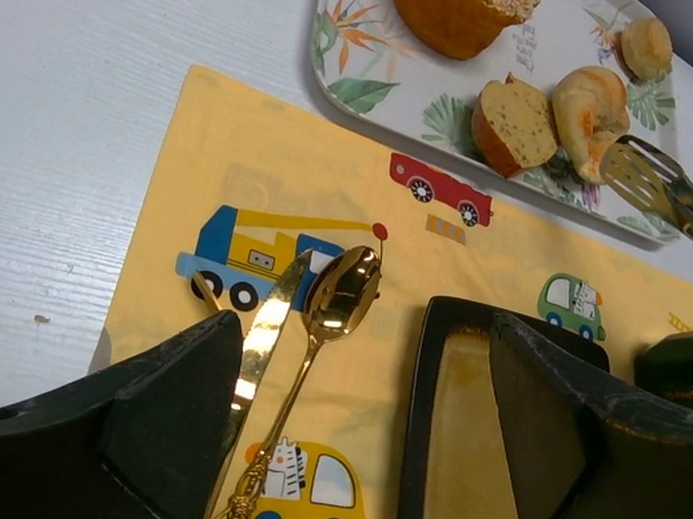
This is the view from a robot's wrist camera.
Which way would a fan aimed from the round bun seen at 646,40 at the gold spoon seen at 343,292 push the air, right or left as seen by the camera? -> Left
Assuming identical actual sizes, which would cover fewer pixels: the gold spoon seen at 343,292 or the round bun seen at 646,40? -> The round bun
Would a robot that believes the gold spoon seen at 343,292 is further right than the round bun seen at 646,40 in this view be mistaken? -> Yes
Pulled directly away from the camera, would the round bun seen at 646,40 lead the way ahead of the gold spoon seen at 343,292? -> Yes
